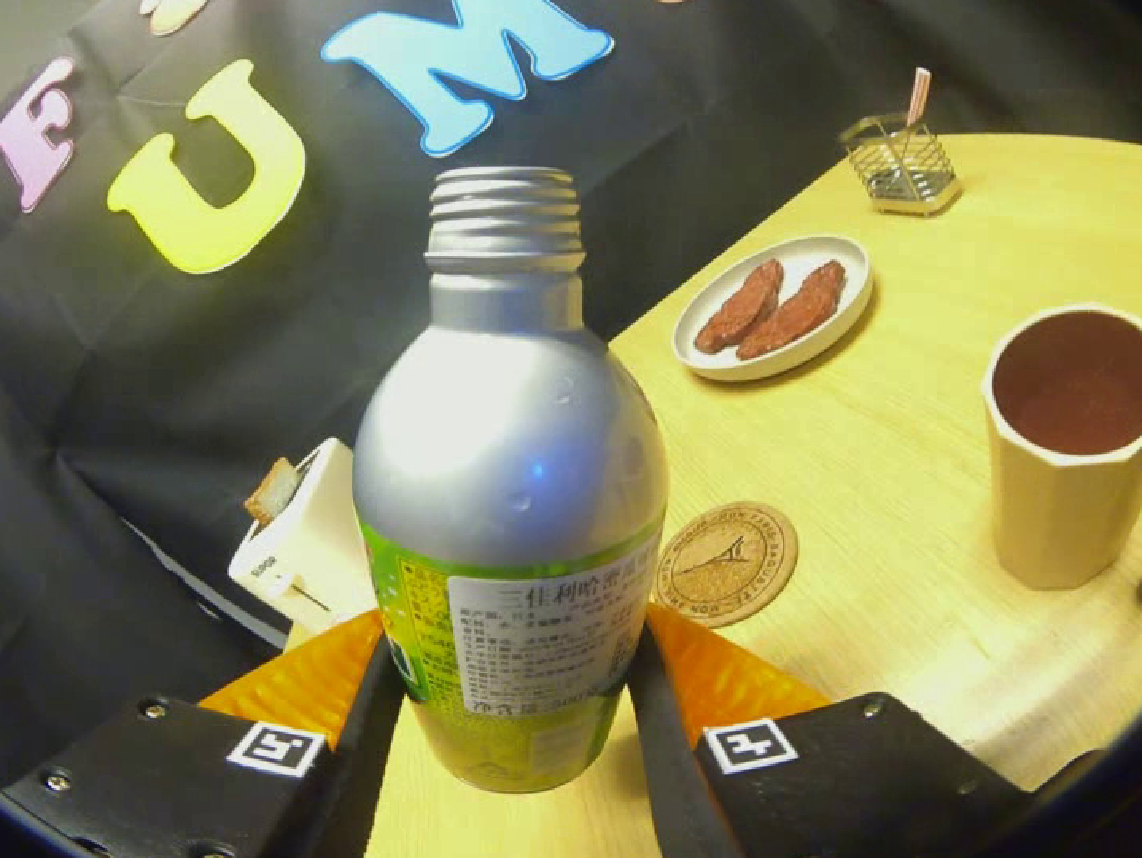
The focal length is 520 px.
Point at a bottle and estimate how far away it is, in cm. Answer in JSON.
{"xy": [508, 476], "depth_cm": 7.9}
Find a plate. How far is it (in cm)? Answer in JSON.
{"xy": [775, 304], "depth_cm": 45.2}
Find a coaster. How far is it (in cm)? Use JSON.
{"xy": [726, 562], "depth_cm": 27.8}
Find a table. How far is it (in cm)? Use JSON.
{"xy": [918, 573], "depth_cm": 19.1}
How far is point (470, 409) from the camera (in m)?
0.082
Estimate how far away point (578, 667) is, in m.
0.095
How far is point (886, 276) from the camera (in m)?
0.379
